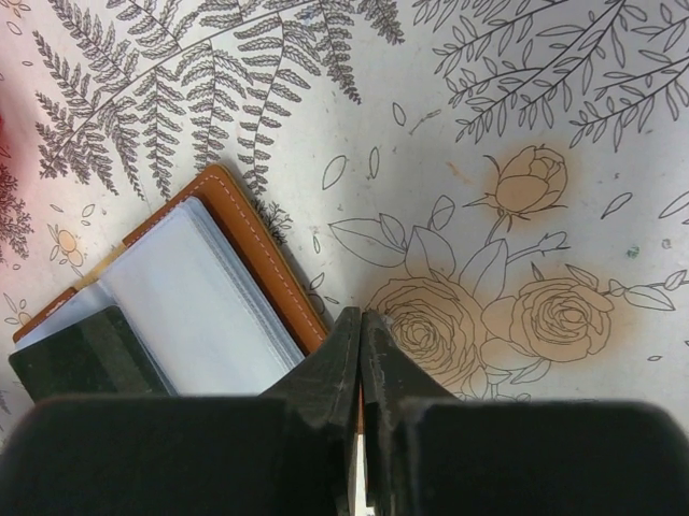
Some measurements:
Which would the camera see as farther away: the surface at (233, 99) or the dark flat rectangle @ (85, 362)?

The dark flat rectangle @ (85, 362).

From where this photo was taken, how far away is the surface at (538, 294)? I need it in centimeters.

12.7 cm.

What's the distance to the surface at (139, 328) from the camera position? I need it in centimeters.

18.1 cm.

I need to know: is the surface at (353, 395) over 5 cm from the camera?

Yes.

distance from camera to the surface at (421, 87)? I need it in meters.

0.123 m.

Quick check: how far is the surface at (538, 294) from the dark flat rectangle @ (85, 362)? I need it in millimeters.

176 mm.

